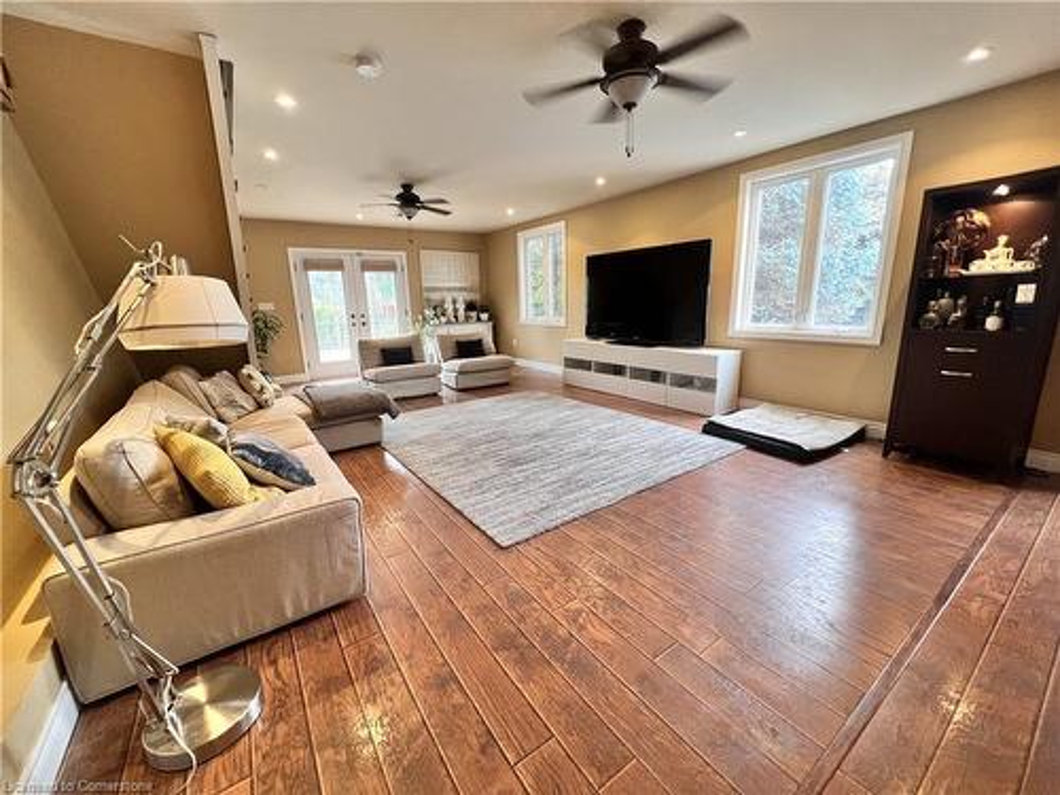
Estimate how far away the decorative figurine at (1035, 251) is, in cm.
269.7
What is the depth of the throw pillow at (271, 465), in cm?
182.8
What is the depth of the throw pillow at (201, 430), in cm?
183.2
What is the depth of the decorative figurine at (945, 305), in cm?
303.9
